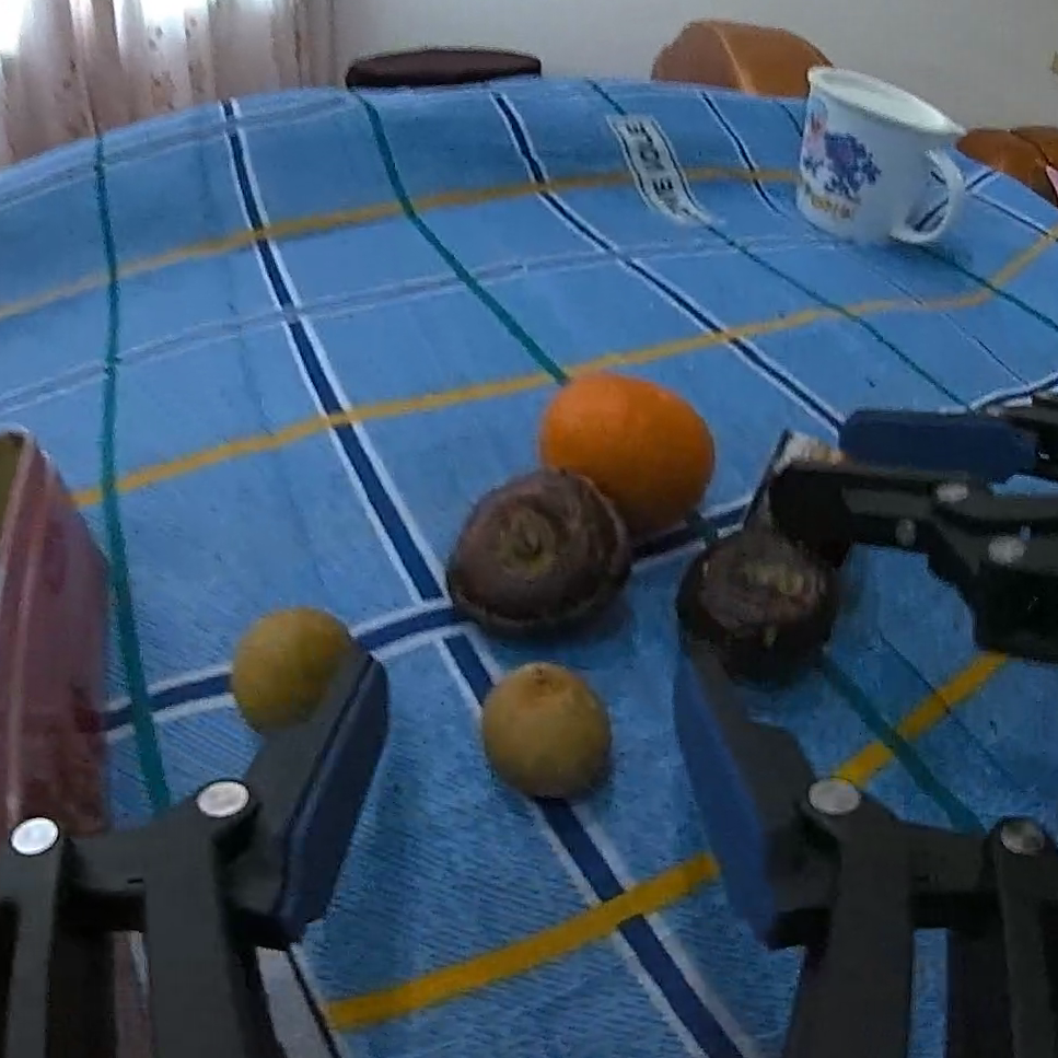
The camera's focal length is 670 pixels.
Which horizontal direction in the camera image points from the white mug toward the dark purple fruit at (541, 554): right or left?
left
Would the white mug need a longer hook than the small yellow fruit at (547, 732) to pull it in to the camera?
yes
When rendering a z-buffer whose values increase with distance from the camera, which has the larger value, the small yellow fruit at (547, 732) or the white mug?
the white mug
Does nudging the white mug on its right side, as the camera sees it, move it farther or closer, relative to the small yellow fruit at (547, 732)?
closer
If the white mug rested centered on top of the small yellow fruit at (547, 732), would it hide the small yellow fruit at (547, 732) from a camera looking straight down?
yes
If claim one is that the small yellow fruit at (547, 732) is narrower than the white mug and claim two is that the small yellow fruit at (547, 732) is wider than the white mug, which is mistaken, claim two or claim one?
claim two
